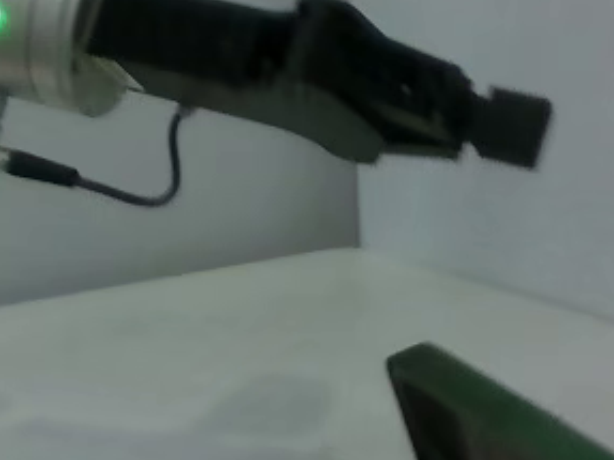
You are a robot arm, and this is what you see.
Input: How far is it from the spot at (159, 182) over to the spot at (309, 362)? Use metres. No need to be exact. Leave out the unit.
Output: 0.25
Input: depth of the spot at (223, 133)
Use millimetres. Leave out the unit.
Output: 964
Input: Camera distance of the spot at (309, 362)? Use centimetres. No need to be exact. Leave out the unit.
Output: 75
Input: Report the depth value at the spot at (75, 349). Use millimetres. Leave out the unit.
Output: 785
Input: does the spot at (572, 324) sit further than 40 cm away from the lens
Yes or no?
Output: Yes
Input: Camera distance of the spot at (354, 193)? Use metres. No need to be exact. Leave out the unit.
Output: 1.04
